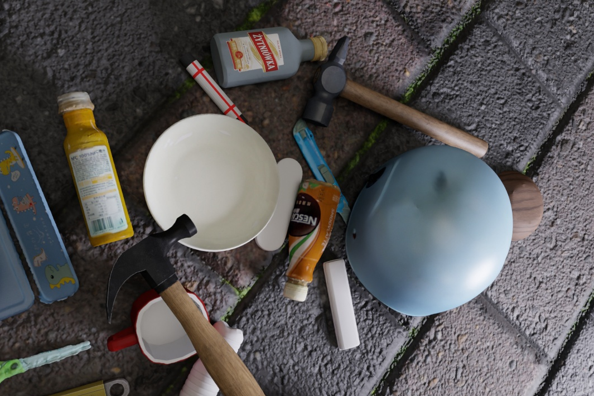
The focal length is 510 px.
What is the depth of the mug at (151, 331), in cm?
62.0
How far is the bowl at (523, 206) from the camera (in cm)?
85.3
